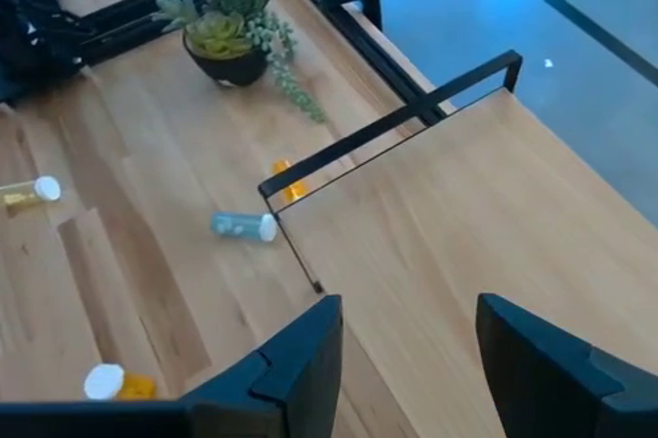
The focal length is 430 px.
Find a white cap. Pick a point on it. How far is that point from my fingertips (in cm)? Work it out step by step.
Where the fingertips would meet: at (416, 311), depth ≈ 10.9 cm
White cap: at (105, 380), depth ≈ 32.8 cm
Forward = object depth - fingertip depth = 32.8 - 10.9 = 21.9 cm
Right of the fingertips ≈ -22.0 cm
Down from the fingertips ≈ 9.2 cm
Total distance = √(forward² + right² + down²) = √(21.9² + (-22.0)² + 9.2²) = 32.4 cm
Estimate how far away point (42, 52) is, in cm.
51.8
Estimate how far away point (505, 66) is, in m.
0.298
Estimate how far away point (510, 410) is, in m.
0.087
